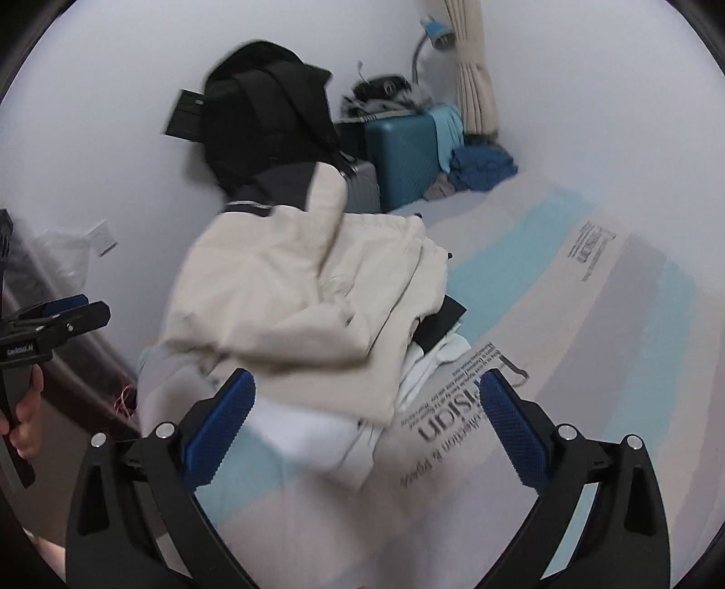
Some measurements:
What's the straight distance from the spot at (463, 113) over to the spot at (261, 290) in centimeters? 111.6cm
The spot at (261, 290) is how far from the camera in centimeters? 28.1cm
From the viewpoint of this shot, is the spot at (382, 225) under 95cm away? Yes
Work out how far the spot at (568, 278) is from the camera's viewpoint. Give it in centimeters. 45.6cm
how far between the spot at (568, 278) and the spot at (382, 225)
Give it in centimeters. 40.0cm
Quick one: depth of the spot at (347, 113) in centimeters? 94.0cm
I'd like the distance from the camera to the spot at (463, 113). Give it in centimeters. 92.2cm
